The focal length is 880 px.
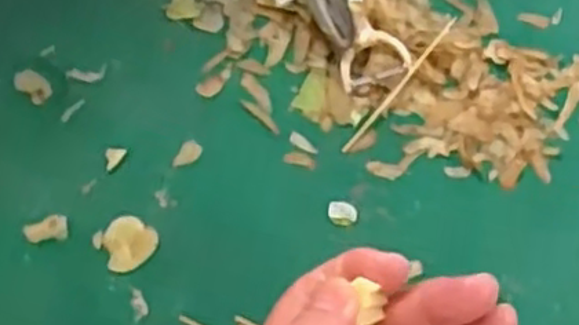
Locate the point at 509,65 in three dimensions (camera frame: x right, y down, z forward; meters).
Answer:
(0.190, -0.084, 0.753)

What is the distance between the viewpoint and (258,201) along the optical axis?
0.713 m

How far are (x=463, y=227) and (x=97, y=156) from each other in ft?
0.994

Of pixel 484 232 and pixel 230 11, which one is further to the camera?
pixel 230 11

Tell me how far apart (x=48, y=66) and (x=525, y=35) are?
0.413 metres

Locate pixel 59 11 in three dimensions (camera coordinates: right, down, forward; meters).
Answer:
(-0.201, -0.133, 0.799)

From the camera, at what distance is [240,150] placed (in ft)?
2.399

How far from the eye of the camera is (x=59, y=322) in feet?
2.198

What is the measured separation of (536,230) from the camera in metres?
0.700

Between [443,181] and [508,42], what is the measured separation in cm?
14.6

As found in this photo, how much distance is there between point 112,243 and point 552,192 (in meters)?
0.354

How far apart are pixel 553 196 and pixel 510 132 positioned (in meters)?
0.064

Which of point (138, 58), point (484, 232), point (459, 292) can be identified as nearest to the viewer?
point (459, 292)

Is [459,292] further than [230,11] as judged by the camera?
No

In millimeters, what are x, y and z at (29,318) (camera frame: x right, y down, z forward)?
(-195, 118, 674)

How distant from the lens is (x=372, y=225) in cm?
69.9

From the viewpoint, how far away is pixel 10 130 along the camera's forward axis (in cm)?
74.6

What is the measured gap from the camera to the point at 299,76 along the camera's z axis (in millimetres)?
758

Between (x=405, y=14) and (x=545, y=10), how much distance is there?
0.125 metres

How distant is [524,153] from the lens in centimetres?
72.1

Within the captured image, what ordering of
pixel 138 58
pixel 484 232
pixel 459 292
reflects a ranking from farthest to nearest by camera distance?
pixel 138 58 > pixel 484 232 > pixel 459 292

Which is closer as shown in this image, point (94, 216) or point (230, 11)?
point (94, 216)

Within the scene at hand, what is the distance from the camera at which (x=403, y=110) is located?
0.744 m
